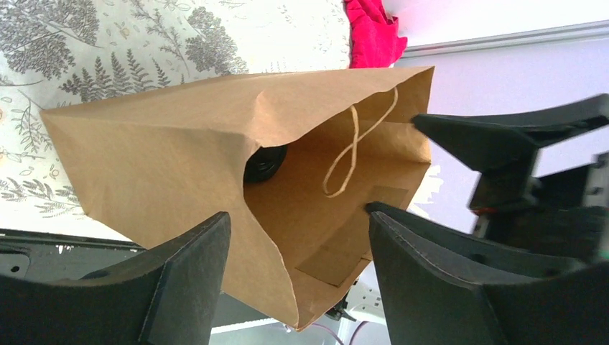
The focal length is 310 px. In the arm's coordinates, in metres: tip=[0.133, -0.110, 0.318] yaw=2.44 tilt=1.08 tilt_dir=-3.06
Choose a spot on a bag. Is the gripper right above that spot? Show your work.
Bag: at (155, 146)
Where the gripper would land: (75, 157)
Error right in the image ≈ -0.020 m (as if seen from straight overhead; perspective puts the point's pixel right of the landing spot)
Error up in the image ≈ 0.028 m
Image right, in the arm's axes = (cos(yaw), sin(yaw)) = (cos(2.44), sin(2.44)) = (-0.764, 0.645)
Image up, in the arm's axes = (-sin(yaw), cos(yaw)) = (-0.645, -0.764)
Move = error right * image right + error up * image up = -0.020 * (-0.764, 0.645) + 0.028 * (-0.645, -0.764) = (-0.003, -0.034) m
Target = tip + move = (0.133, -0.110) + (-0.003, -0.034) = (0.130, -0.144) m
Length of the move = sqrt((-0.003)^2 + (-0.034)^2) = 0.034 m
Lined up (within 0.02 m)? 0.034 >= 0.02, so no
